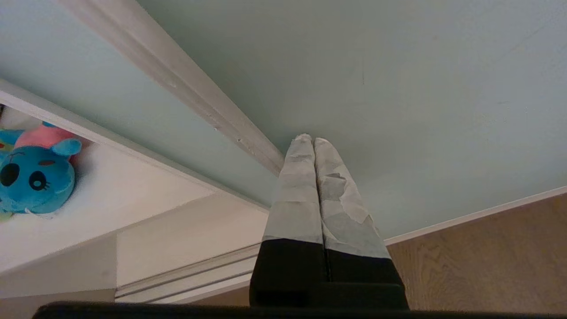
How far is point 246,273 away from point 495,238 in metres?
0.704

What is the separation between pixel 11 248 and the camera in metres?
0.508

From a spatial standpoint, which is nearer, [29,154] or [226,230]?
[29,154]

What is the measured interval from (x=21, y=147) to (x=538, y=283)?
115.4 cm

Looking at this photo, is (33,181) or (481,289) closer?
(33,181)

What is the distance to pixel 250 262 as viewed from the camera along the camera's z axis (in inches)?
33.50

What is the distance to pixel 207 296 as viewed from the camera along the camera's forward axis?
2.852ft

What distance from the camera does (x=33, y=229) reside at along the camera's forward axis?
0.508m

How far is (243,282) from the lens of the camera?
0.840 meters

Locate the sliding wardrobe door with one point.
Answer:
[399,89]

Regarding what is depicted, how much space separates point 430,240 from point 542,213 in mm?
295

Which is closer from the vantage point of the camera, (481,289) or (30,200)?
(30,200)

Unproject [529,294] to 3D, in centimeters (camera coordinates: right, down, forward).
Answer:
(61.5, 33.8, 69.5)

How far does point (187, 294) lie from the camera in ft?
2.874

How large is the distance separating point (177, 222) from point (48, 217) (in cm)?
47.7

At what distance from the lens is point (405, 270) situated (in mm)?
789

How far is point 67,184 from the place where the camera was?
1.535 ft

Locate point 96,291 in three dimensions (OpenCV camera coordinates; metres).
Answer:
(-0.599, 0.420, 0.889)
